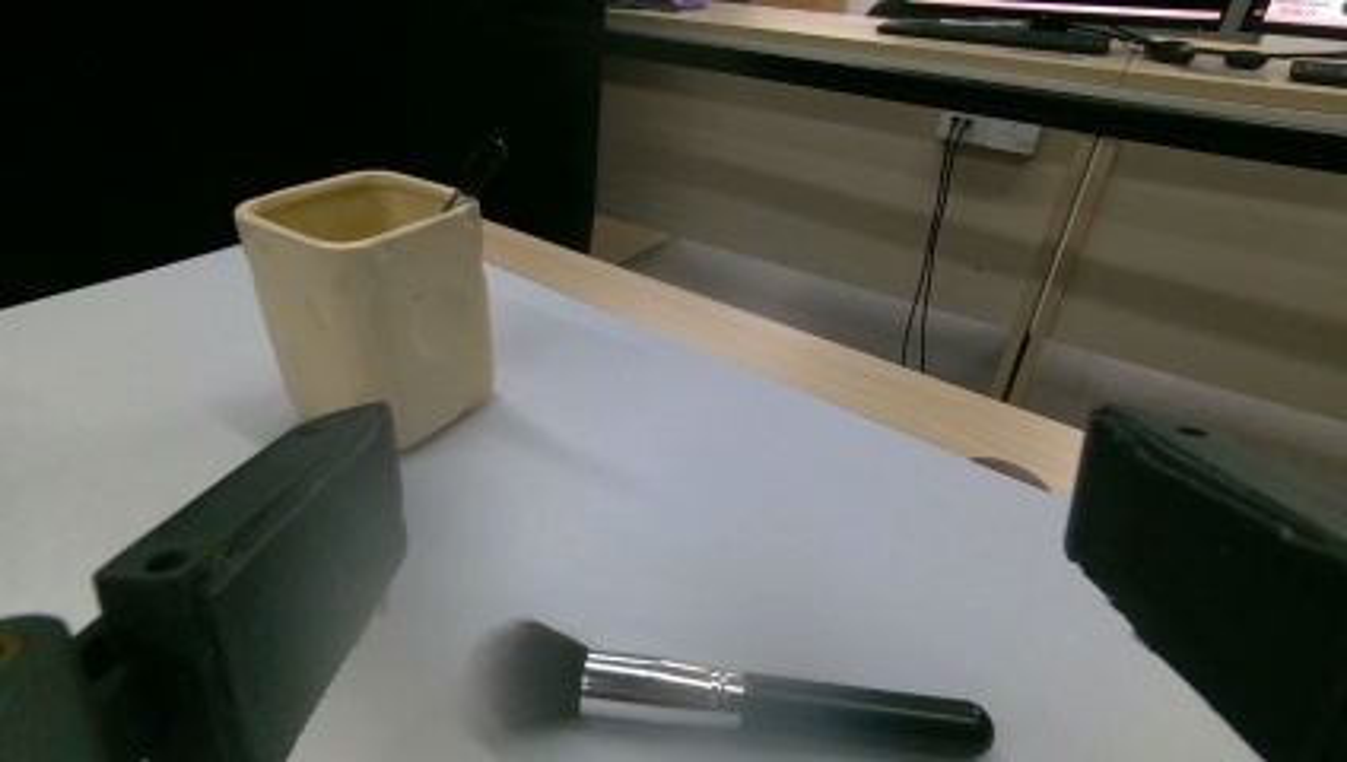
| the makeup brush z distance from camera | 21.4 cm |
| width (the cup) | 9.8 cm |
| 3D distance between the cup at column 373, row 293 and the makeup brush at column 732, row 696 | 20.2 cm |
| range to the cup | 27.6 cm |
